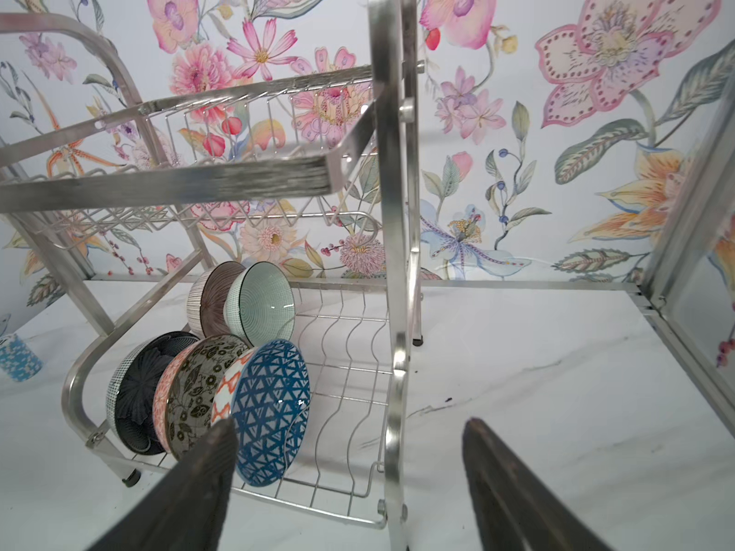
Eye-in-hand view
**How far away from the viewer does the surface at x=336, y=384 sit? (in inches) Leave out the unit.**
16.5

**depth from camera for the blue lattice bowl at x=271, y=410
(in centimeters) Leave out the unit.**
30.0

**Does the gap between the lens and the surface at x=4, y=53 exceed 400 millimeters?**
yes

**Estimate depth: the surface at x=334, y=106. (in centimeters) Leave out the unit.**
46.1

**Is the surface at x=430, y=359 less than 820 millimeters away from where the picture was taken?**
yes

